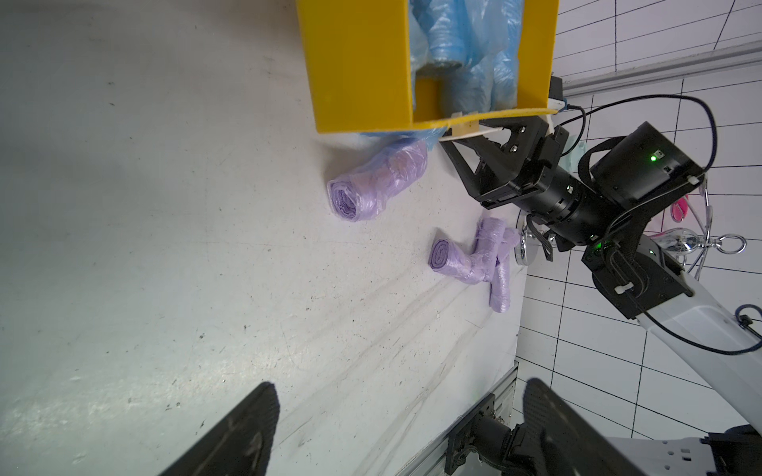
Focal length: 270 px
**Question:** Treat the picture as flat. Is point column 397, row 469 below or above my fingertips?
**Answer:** below

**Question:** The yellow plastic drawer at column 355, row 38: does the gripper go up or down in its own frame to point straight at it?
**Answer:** up

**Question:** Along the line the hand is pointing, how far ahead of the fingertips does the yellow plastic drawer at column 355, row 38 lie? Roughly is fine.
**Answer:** about 0.05 meters

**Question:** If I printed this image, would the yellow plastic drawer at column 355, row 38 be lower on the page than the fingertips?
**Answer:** no

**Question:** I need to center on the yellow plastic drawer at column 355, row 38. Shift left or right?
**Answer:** left

